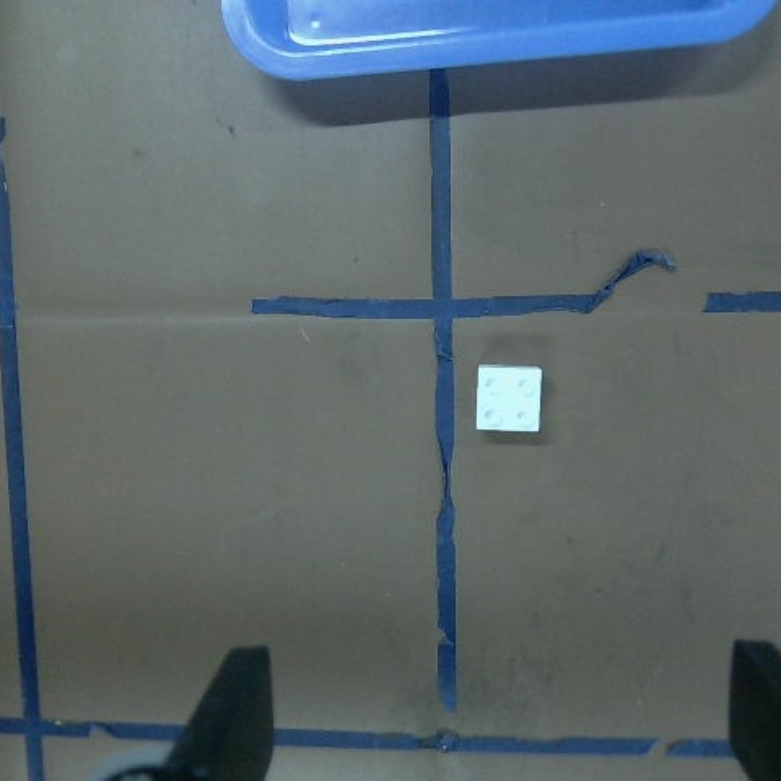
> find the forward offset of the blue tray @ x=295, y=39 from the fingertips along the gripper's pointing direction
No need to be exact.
Roughly 0.25 m ahead of the tips.
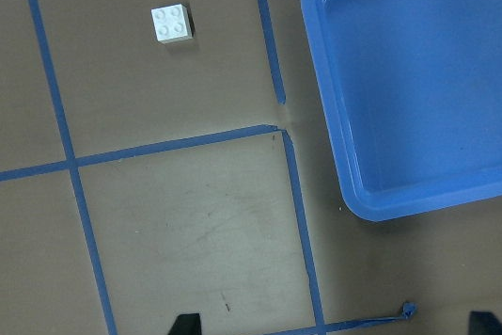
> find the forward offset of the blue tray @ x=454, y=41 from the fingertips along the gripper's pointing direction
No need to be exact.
Roughly 0.32 m ahead of the tips.
